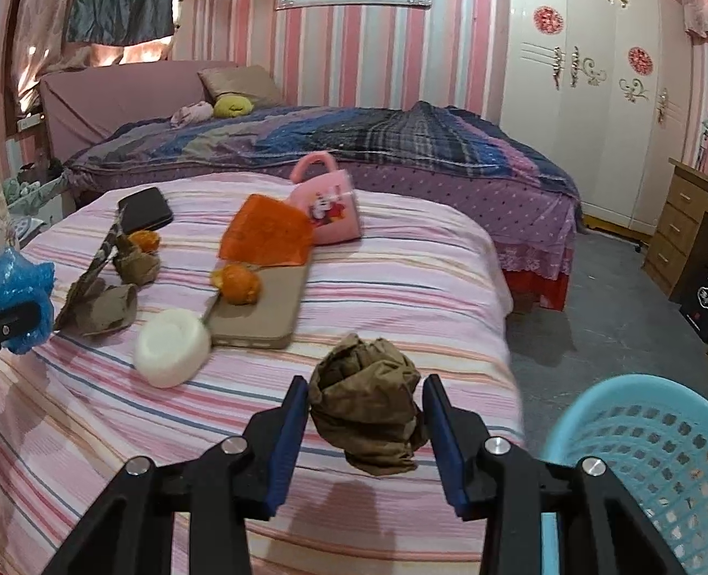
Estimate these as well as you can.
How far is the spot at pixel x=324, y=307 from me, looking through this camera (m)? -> 0.263 m
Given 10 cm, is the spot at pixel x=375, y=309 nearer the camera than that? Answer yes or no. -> no
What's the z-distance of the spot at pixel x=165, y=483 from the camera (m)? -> 0.062 m
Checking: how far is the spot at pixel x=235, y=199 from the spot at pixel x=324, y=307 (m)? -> 0.276 m
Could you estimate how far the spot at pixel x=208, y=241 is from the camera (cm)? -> 36.2 cm
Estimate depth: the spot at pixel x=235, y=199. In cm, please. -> 44.9 cm
